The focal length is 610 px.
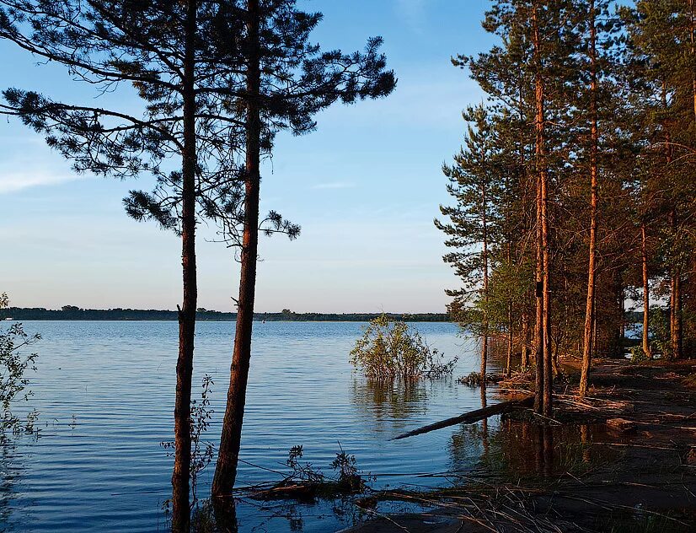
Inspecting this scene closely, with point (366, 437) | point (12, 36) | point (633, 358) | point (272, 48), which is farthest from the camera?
point (633, 358)

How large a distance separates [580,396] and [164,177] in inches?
682

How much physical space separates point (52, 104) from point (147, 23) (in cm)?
191

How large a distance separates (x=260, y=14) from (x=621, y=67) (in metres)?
14.7

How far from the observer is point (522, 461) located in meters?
14.7

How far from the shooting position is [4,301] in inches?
638

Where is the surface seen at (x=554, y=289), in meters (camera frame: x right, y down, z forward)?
(9.85, 1.10, 28.95)

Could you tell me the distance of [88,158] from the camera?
9.55m

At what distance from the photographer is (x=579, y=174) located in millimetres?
21891

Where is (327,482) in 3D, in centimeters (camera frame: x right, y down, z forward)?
(-41, 433, 1216)

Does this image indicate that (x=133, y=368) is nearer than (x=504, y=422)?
No

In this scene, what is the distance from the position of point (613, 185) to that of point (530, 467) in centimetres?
1615

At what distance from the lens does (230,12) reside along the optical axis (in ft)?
32.3

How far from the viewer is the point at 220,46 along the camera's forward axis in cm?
988

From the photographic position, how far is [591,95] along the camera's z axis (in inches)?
811

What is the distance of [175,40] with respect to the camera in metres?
9.81

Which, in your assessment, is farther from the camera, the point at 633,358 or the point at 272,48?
the point at 633,358

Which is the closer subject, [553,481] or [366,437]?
[553,481]

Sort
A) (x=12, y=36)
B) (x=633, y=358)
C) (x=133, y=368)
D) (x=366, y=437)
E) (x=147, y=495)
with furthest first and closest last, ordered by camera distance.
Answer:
(x=133, y=368) → (x=633, y=358) → (x=366, y=437) → (x=147, y=495) → (x=12, y=36)

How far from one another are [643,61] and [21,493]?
71.1ft

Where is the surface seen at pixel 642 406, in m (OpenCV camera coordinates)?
(10.34, 4.93, 21.34)

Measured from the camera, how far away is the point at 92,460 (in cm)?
1594

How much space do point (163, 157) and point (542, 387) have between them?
15140 millimetres
